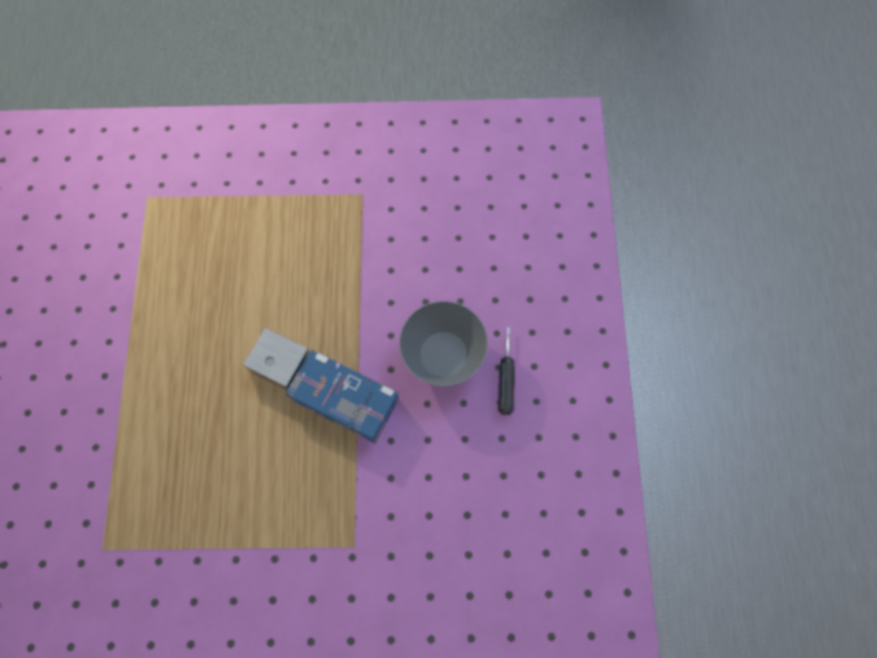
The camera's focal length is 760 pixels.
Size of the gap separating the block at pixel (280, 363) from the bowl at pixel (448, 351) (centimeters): 11.7cm
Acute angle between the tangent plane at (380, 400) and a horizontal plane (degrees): 0 deg
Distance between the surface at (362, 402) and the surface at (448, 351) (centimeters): 13.3cm
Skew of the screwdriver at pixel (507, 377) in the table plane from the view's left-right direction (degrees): 87 deg
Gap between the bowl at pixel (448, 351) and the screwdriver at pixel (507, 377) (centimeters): 3.1cm
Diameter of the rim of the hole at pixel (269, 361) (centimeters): 1.3cm
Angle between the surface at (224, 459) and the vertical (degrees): 90 deg
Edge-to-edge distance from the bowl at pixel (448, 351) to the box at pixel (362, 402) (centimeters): 2.9cm
